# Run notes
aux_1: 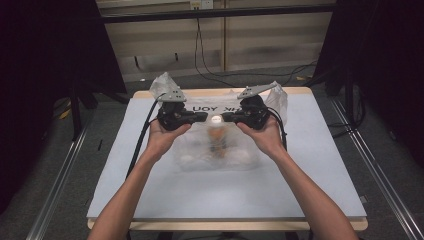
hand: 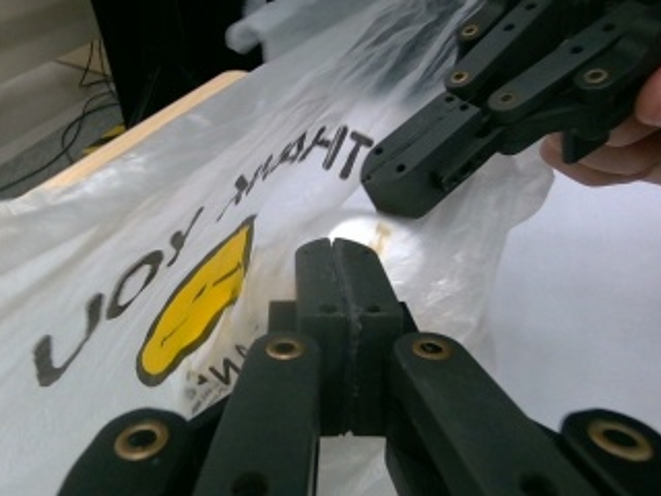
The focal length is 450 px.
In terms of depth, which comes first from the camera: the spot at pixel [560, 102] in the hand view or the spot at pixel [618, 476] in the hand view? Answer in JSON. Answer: {"estimate": "spot at pixel [618, 476] in the hand view"}
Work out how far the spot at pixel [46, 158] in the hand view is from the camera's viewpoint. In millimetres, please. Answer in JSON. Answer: {"estimate_mm": 1433}
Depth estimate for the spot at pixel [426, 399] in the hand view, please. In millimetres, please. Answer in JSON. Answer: {"estimate_mm": 62}
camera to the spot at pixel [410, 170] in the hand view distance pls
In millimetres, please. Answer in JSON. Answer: {"estimate_mm": 117}
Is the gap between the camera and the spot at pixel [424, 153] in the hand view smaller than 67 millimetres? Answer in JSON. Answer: {"estimate": false}
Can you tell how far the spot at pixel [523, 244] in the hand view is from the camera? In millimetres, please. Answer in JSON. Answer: {"estimate_mm": 390}
